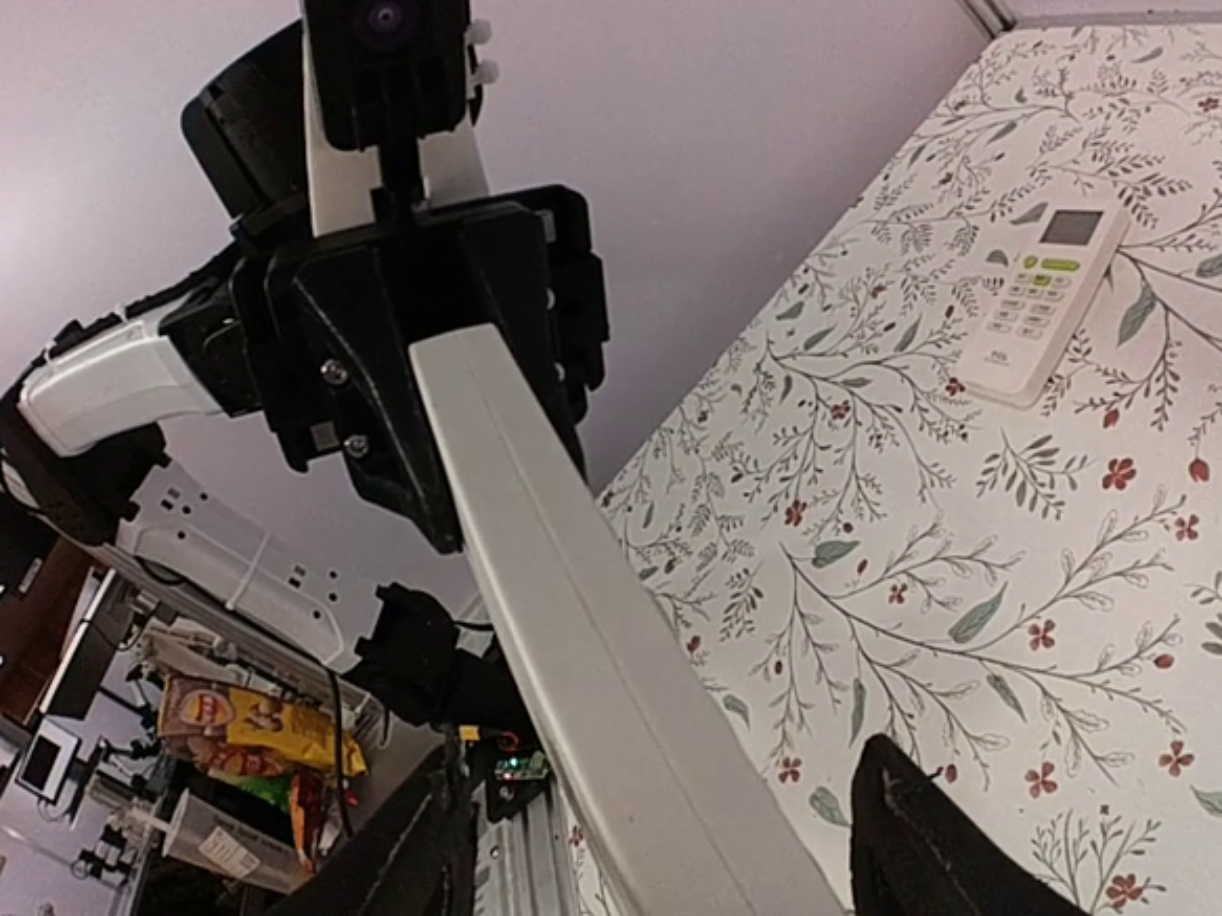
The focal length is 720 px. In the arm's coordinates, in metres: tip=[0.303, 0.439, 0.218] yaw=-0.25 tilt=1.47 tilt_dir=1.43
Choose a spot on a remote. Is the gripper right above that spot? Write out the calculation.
Remote: at (1044, 302)
Spot straight below the gripper: (1101, 900)
Gap right in the picture ≈ 0.109 m (measured parallel to the ground, though from here the point appears left of the landing spot)
Gap up in the picture ≈ 0.265 m
Picture right, in the arm's axes = (cos(yaw), sin(yaw)) = (cos(-0.25), sin(-0.25)) = (0.969, -0.247)
Picture up, in the arm's axes = (-sin(yaw), cos(yaw)) = (0.247, 0.969)
Move = gap right × picture right + gap up × picture up = 0.109 × (0.969, -0.247) + 0.265 × (0.247, 0.969) = (0.171, 0.230) m
Goal = tip + move = (0.303, 0.439) + (0.171, 0.230) = (0.474, 0.669) m
Distance to move = √(0.171² + 0.230²) = 0.287 m
Lined up (within 0.02 m)? 0.287 ≥ 0.02, so no
